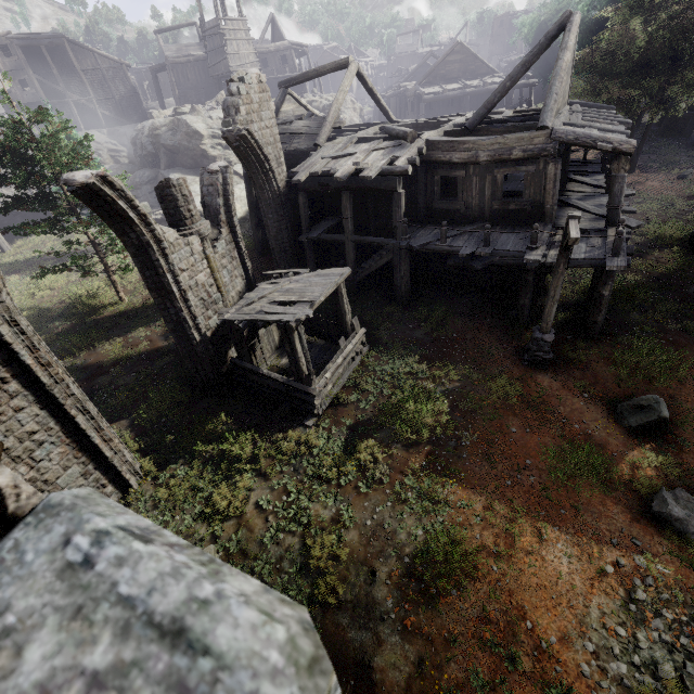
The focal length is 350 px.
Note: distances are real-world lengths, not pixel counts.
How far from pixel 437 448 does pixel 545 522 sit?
9.22 ft

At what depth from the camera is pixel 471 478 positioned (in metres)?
8.62

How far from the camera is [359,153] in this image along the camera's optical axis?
13578mm

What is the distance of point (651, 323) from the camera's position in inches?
483

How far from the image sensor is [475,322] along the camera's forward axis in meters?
13.5

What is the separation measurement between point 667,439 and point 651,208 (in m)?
17.4

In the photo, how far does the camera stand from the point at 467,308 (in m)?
14.5

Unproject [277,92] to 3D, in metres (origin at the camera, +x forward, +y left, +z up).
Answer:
(43.59, 8.79, 31.95)

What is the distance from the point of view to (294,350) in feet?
31.1

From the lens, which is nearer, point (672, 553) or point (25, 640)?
point (25, 640)

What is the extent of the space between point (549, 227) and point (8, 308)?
15390mm

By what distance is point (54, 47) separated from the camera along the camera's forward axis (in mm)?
38781

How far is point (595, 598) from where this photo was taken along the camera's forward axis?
6.53 m

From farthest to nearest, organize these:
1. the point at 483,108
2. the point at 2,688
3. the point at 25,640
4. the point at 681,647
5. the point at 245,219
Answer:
the point at 245,219, the point at 483,108, the point at 681,647, the point at 25,640, the point at 2,688

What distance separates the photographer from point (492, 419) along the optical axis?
987 cm

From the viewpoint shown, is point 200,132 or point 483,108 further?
point 200,132

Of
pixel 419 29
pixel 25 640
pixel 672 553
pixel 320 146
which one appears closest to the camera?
pixel 25 640

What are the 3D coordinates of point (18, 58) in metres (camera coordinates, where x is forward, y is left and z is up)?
(36.47, 34.47, 30.37)

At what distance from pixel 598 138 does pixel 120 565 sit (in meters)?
15.1

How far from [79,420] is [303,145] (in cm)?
1464

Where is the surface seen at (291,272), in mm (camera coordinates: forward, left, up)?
(12266, 1974, 2626)

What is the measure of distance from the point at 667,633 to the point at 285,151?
65.3 feet

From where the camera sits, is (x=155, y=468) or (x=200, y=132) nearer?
(x=155, y=468)
